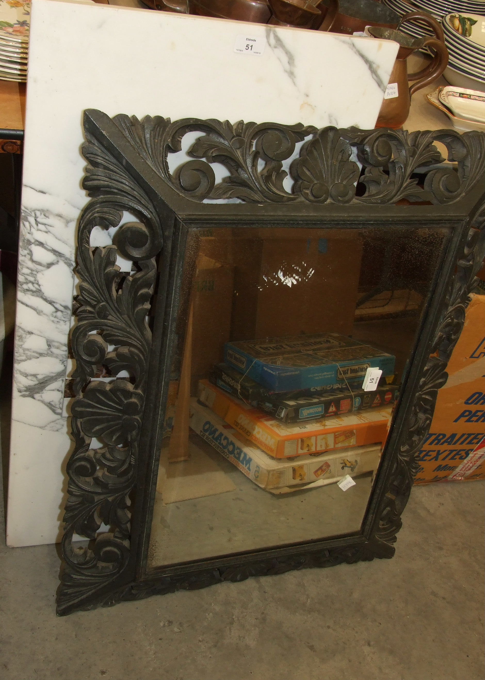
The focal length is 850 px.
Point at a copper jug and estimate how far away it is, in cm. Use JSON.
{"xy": [401, 76], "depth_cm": 142.4}
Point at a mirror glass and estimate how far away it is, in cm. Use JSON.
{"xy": [285, 382], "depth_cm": 147.4}
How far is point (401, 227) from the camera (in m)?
1.388
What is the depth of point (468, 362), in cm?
174.1
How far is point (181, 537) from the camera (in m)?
1.494
